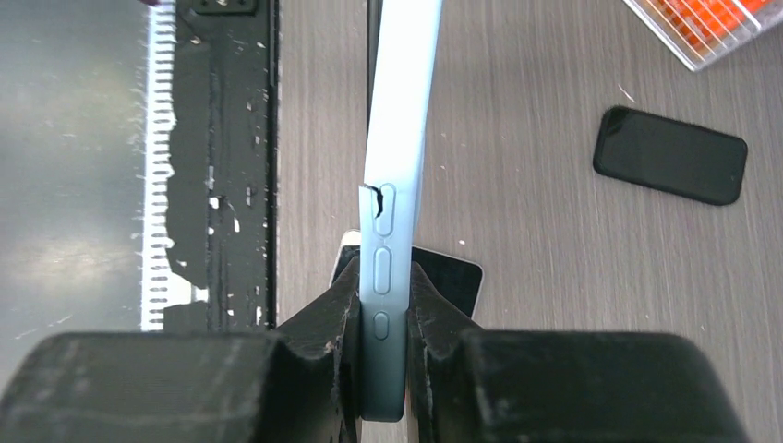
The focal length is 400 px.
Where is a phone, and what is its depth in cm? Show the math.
Location: (659, 152)
Edge pixels: (598, 136), (743, 175)
Apparent size = √((743 − 598)² + (175 − 136)²) = 150 px
Actual size ≈ 15.4 cm
Depth = focal length × actual size ÷ apparent size = 400 × 15.4 ÷ 150 = 41.1 cm
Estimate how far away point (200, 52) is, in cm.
42.6
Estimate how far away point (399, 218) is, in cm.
8.9
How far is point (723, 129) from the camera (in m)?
0.425
